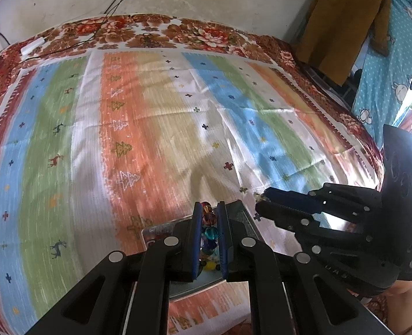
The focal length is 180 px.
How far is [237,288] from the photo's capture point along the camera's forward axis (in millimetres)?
219

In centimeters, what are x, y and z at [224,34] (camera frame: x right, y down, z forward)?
(9.8, -74.6, 79.5)

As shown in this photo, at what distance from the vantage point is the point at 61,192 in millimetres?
221

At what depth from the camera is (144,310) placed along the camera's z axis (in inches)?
1.61

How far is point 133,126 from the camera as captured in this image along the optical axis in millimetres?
349

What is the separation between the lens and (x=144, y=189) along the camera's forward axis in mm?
278

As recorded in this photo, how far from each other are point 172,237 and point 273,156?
38.4cm

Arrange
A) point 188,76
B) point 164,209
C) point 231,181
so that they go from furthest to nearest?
point 188,76
point 231,181
point 164,209

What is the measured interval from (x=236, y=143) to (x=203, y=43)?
670 millimetres

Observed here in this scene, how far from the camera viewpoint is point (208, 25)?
0.788 meters

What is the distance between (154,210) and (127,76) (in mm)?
404

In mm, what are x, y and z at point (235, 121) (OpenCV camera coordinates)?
(75, -117, 440)

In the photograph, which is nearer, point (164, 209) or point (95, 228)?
point (95, 228)

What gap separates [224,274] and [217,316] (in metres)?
0.207

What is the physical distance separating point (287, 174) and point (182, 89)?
357 millimetres

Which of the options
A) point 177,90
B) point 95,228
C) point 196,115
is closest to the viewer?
point 95,228

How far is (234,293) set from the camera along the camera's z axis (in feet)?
0.704

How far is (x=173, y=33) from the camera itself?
2.276 feet

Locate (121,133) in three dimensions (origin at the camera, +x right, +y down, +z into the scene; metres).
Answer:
(-0.171, -0.068, 0.329)

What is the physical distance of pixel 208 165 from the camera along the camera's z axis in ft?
1.126

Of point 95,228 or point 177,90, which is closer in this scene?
point 95,228

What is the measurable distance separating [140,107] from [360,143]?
3.135 ft

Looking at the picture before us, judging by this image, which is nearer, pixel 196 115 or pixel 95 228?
pixel 95 228
